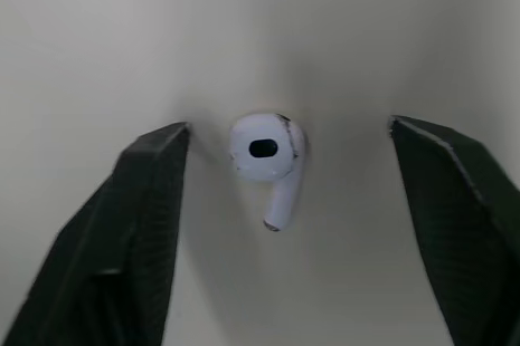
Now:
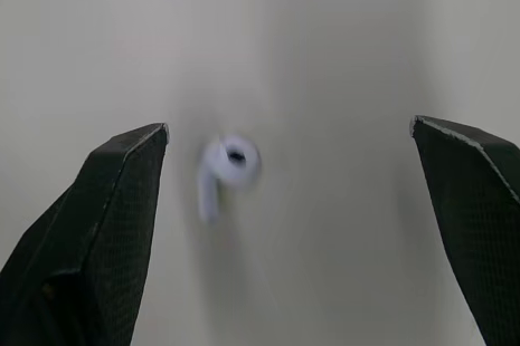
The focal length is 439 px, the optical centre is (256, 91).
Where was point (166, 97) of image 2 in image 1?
[81, 10]
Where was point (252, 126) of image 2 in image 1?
[214, 38]
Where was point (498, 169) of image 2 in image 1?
on the gripper
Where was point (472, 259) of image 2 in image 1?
on the gripper
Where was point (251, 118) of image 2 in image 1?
[211, 26]
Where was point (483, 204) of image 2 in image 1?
on the gripper
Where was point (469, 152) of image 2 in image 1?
on the gripper
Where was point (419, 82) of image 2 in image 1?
out of view
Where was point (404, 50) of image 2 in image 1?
out of view
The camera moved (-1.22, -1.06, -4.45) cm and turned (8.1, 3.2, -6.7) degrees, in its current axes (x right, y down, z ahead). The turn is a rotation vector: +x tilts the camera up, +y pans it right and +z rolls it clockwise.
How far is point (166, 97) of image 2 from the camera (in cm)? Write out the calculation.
Match in image 1: (81, 10)
Lens distortion: small
Corrected for the turn = (81, 10) rotated by (-8.1, -3.2, 6.7) degrees = (63, 50)
Parallax in x = 63 − 166 = -103 px
Pixels from centre = 63 − 256 = -193 px
Depth = (focal length × move right − pixels from centre × move ahead) / parallax = (439 × (-1.22) − (-193) × (-4.45)) / (-103) = (-535.58 − 858.85) / (-103) = -1394.43 / (-103) = 13.5 cm
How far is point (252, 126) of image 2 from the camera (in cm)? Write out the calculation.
Match in image 1: (214, 38)
Lens distortion: small
Corrected for the turn = (214, 38) rotated by (-8.1, -3.2, 6.7) degrees = (192, 94)
Parallax in x = 192 − 252 = -60 px
Pixels from centre = 192 − 256 = -64 px
Depth = (focal length × move right − pixels from centre × move ahead) / parallax = (439 × (-1.22) − (-64) × (-4.45)) / (-60) = (-535.58 − 284.8) / (-60) = -820.38 / (-60) = 13.7 cm
